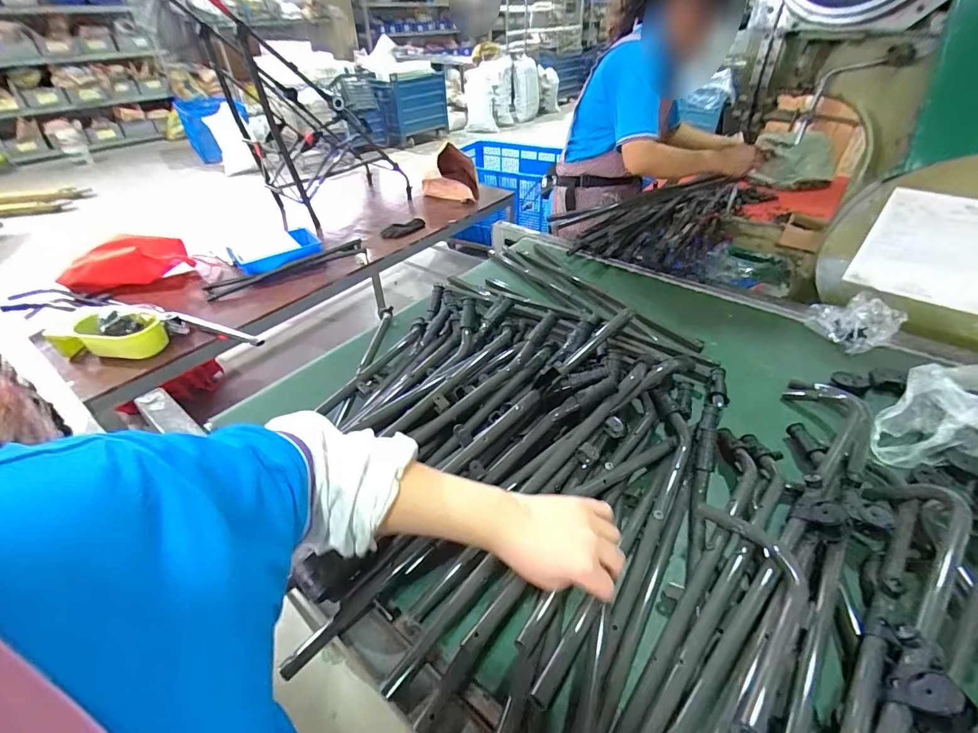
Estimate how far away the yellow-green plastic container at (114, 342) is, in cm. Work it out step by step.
Edge pixels: (43, 332), (168, 332)
Physical size: about 36.3 cm
Size in pixels = 168 - 43 = 125 px
Focal length: about 430 px
Distance from the camera = focal length * physical size / size in pixels = 430 * 36.3 / 125 = 124.9 cm
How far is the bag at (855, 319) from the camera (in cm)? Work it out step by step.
Edge pixels: (813, 304), (877, 347)
Physical size: about 16.4 cm
Size in pixels = sqrt((877 - 813)^2 + (347 - 304)^2) = 77 px
Distance from the camera = focal length * physical size / size in pixels = 430 * 16.4 / 77 = 91.6 cm
